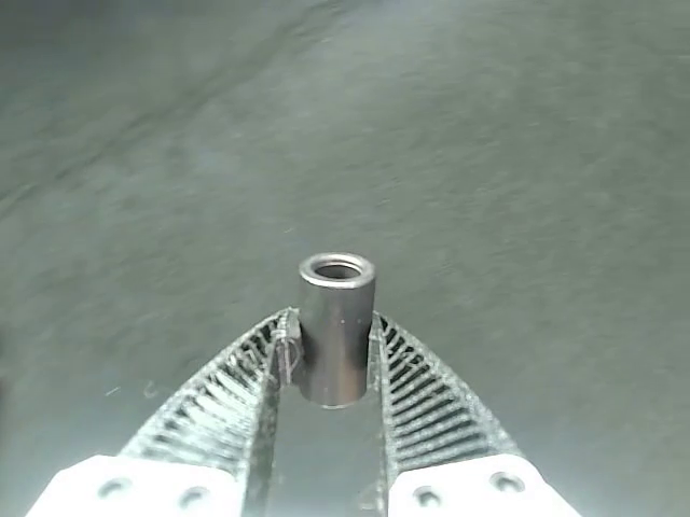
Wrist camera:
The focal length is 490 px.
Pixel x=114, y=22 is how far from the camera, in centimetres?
26.2cm
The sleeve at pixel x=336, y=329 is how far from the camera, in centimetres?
12.3cm
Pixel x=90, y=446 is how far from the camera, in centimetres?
21.4cm
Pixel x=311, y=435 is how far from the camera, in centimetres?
22.1cm
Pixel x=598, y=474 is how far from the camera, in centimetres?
21.3cm
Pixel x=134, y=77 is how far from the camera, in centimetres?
25.3cm
